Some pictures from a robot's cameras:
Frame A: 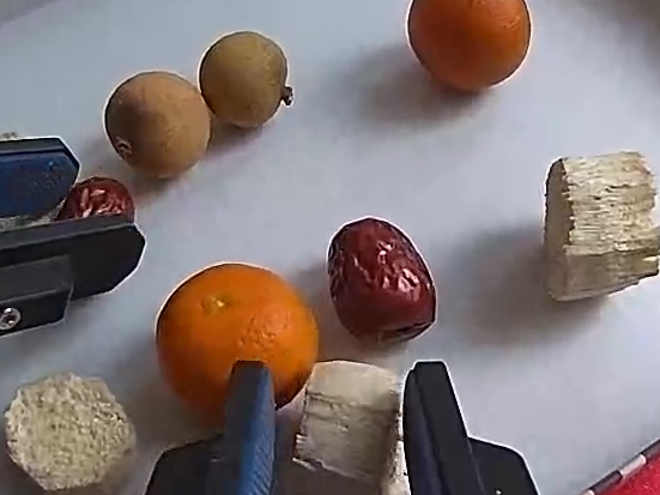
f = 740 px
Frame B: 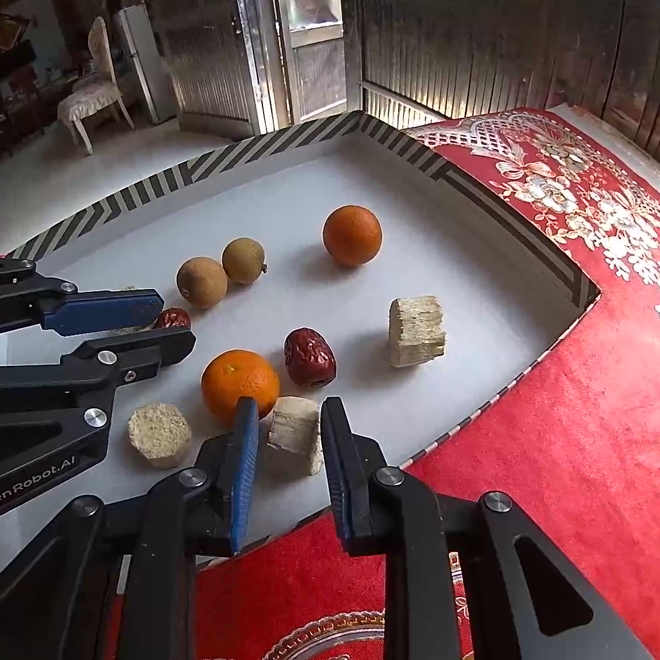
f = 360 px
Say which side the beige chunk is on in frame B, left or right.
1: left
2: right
1
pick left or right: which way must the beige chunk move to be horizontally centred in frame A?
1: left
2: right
2
